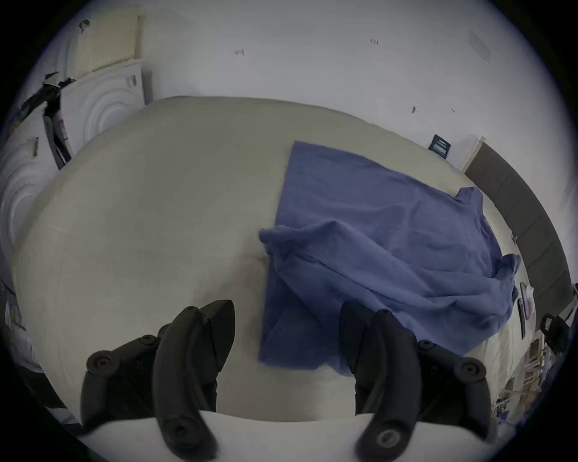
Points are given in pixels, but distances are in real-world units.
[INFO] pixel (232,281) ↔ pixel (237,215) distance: 72mm.
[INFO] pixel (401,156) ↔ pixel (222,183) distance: 523mm.
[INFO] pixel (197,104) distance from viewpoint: 504mm.
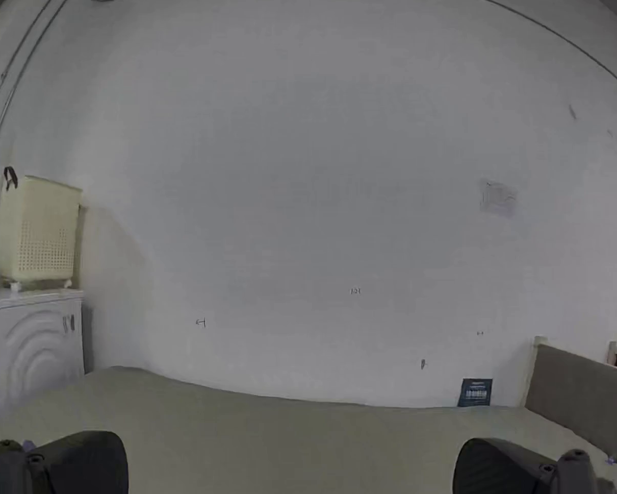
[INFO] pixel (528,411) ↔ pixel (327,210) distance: 1289mm.
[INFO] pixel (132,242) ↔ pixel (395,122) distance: 1337mm.
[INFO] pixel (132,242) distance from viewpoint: 1205mm.
